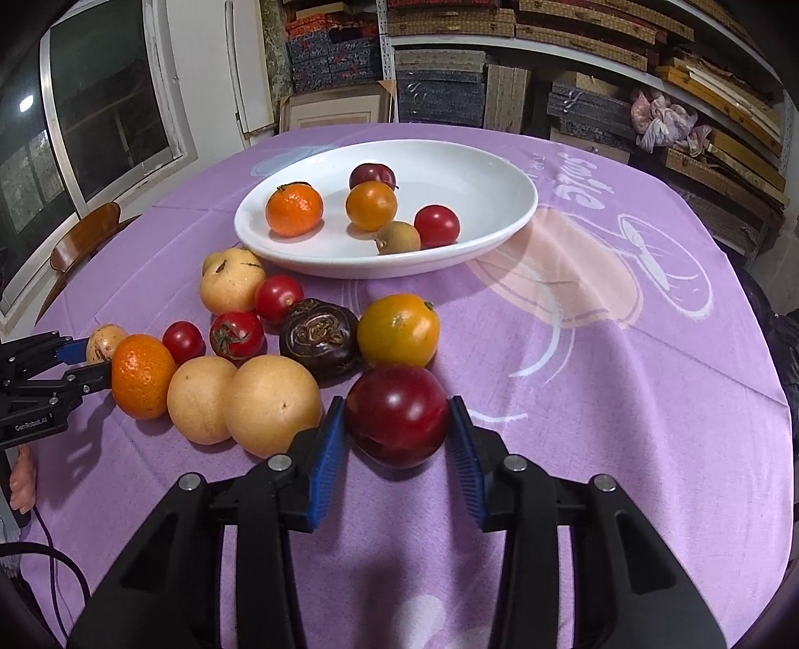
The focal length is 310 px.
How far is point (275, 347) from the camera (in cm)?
16.7
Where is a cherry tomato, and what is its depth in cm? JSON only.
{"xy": [436, 226], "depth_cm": 18.8}
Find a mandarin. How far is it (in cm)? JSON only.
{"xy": [293, 210], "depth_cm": 20.8}
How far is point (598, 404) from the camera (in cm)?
12.8
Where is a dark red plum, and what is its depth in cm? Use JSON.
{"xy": [397, 415], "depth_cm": 9.9}
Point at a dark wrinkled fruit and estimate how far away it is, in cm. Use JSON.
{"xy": [320, 337], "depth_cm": 14.4}
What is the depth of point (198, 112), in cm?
91.3
